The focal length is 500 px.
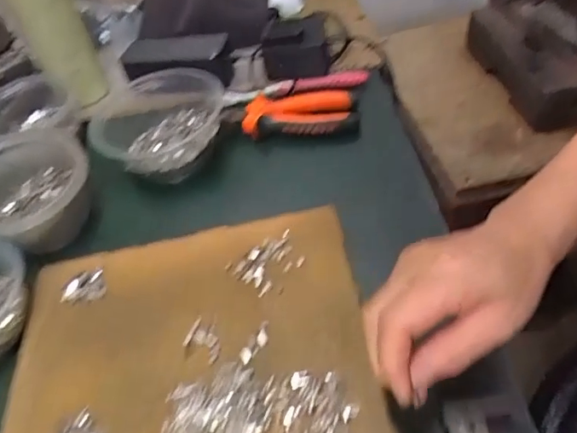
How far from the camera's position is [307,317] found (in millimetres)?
383

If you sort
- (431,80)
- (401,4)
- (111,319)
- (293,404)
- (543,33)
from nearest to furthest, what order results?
1. (293,404)
2. (111,319)
3. (543,33)
4. (431,80)
5. (401,4)

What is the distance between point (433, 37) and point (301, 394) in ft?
1.558

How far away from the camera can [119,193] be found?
0.496 meters

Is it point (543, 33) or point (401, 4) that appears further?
point (401, 4)

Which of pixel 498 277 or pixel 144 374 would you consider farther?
pixel 144 374

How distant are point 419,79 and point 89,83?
0.398 meters

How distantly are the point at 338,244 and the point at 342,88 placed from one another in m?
0.212

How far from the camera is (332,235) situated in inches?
16.80

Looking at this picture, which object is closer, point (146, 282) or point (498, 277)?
point (498, 277)

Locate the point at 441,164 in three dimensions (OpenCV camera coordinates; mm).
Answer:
(154, -53, 508)

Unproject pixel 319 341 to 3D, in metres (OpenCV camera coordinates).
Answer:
(0.022, 0.089, 0.370)

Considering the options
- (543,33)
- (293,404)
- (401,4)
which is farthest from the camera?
(401,4)

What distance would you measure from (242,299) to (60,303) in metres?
0.156

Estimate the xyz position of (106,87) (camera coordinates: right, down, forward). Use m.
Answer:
(-0.225, -0.160, 0.611)

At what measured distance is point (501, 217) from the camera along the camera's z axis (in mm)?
330

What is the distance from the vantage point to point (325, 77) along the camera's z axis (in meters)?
0.565

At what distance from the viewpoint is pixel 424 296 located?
10.74 inches

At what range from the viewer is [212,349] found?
0.377 meters

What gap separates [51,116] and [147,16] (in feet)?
0.721

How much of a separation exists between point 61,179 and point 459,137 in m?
0.402

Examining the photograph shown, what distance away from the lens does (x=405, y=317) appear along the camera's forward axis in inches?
10.75

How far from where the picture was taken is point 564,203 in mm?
323
